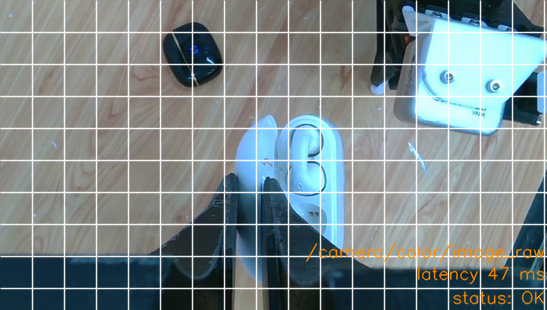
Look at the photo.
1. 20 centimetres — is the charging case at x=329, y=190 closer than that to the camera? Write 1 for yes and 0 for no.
1
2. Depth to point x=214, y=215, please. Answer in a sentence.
It's roughly 10.3 centimetres from the lens.
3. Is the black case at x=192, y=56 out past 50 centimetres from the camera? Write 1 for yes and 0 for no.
0
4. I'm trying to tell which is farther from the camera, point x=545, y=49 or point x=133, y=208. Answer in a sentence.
The more distant is point x=133, y=208.
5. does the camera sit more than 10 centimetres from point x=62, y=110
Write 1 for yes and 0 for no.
1
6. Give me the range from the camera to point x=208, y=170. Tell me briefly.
Looks like 33.8 centimetres.
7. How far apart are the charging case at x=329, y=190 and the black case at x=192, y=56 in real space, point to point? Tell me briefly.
21.5 centimetres or so.
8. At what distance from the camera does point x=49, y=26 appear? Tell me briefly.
33.2 centimetres from the camera.
